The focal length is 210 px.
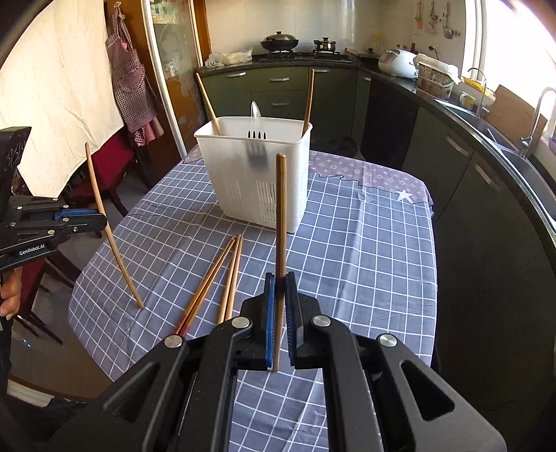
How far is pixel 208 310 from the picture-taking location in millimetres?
258

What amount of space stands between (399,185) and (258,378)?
0.424 m

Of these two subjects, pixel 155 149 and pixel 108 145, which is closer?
pixel 108 145

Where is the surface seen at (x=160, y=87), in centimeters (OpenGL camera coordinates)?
(-65.4, 80.0, -88.2)

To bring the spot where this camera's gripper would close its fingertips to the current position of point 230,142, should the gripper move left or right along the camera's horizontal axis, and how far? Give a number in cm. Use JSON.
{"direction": "left", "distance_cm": 5.4}

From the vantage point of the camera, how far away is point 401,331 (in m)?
0.217

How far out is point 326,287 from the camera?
0.880ft

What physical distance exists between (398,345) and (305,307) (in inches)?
1.77

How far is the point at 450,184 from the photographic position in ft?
1.999

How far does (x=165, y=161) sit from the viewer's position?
133.6 cm

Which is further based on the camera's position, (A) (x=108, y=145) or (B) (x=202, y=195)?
(A) (x=108, y=145)

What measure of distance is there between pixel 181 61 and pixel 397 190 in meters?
1.590

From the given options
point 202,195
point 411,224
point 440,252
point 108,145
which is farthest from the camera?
point 108,145

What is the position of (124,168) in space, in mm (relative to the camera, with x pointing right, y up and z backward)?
(-1046, 423, -1165)

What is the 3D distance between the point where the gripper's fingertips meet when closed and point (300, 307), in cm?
4.0

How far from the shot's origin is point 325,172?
422 millimetres

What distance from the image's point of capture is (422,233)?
1.010 ft

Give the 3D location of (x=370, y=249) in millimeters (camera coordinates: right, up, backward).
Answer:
(142, -31, -300)

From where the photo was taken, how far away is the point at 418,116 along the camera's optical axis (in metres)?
0.726

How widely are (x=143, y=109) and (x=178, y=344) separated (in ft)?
4.538

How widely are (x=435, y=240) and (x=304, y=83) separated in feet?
4.727

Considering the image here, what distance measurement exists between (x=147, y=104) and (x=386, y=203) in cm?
132.7

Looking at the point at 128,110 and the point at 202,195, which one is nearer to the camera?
the point at 202,195

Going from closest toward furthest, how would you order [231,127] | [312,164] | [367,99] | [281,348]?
[281,348] → [231,127] → [312,164] → [367,99]

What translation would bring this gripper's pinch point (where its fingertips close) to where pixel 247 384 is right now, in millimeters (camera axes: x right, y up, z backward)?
(-34, -140, -66)

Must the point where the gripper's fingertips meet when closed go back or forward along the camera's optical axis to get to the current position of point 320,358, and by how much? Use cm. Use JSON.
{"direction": "back", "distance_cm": 6.2}

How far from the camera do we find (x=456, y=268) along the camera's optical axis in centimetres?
59.3
